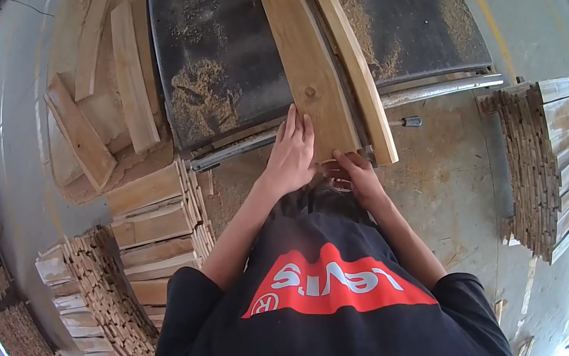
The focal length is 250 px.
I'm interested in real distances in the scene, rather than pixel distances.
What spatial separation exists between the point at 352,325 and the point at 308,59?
0.491 m

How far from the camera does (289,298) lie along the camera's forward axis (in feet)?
0.732

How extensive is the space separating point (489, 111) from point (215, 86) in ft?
5.156

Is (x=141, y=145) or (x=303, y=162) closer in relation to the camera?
(x=303, y=162)

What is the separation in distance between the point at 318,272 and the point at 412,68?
50.9 centimetres

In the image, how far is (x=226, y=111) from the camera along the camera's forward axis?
1.780 feet

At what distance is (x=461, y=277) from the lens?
31.1 cm

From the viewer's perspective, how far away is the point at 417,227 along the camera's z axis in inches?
53.85

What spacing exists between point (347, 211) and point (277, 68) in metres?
0.344

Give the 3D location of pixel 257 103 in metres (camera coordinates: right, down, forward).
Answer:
(-0.060, -0.167, 0.540)

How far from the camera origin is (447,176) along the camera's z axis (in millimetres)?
1301

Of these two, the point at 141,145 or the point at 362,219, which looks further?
the point at 141,145

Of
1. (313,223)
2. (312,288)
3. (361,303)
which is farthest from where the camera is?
(313,223)

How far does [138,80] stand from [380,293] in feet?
2.287

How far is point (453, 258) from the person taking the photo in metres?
1.322

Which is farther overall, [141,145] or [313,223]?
[141,145]

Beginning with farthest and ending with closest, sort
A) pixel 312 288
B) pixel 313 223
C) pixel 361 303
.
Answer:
pixel 313 223 → pixel 312 288 → pixel 361 303

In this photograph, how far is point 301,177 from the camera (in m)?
0.459

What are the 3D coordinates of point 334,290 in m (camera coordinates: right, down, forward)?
(0.051, 0.117, 0.237)

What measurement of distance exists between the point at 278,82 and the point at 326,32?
15.8 cm

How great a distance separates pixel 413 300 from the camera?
0.212 metres

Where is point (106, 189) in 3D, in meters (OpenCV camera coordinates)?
(-0.546, 0.024, 0.623)

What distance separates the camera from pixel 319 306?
212 mm
